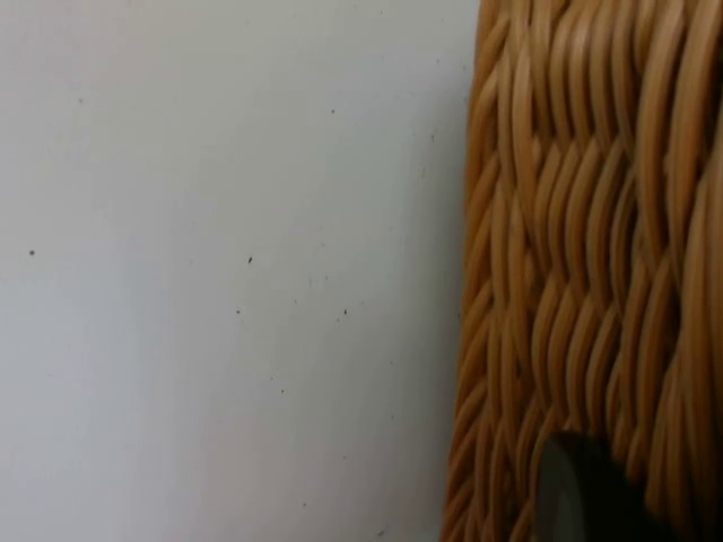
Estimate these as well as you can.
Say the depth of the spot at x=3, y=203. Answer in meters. 0.151 m
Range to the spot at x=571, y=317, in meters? 0.125 m
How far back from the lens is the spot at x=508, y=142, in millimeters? 133 mm
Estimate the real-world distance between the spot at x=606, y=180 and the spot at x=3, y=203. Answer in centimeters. 12.3 cm
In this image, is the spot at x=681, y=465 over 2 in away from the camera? yes
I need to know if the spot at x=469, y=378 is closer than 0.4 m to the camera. yes
